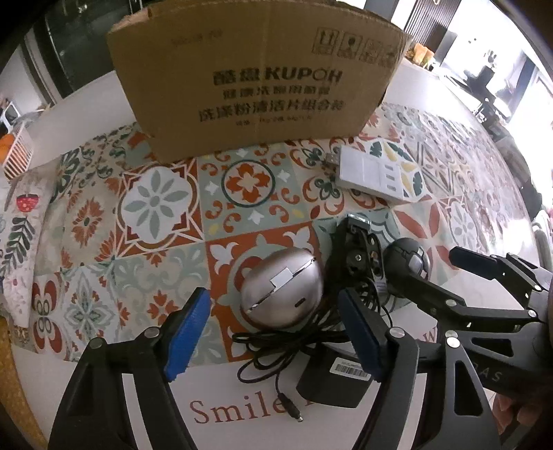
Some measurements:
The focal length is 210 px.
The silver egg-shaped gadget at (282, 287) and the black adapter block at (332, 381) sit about 8 cm from each other.
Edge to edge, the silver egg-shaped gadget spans 6 cm.
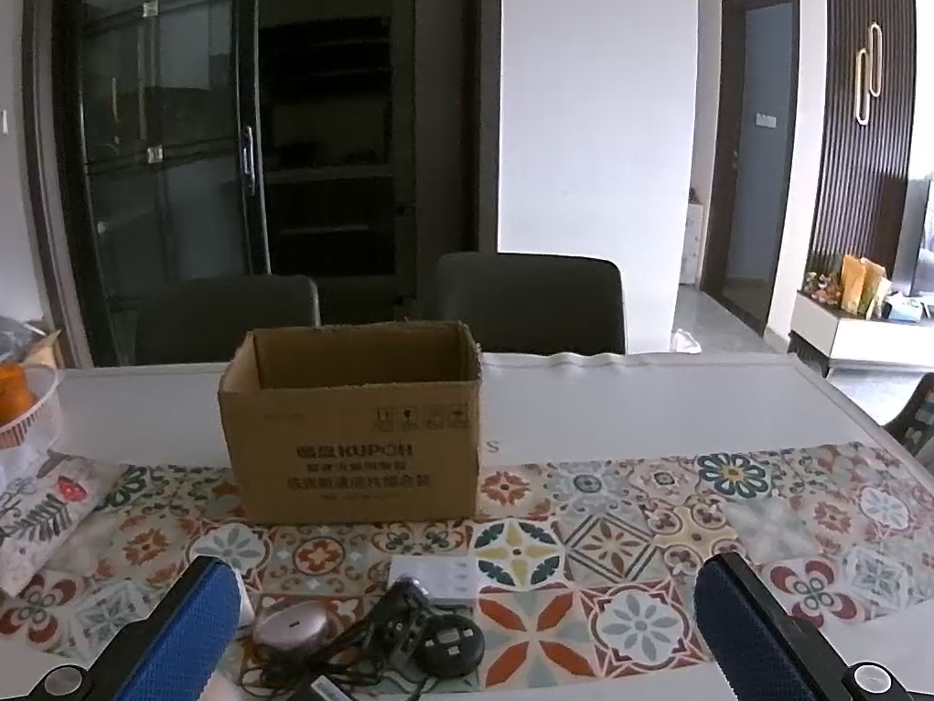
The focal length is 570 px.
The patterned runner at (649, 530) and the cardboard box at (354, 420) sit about 31 cm from each other.
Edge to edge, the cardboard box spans 23 cm.
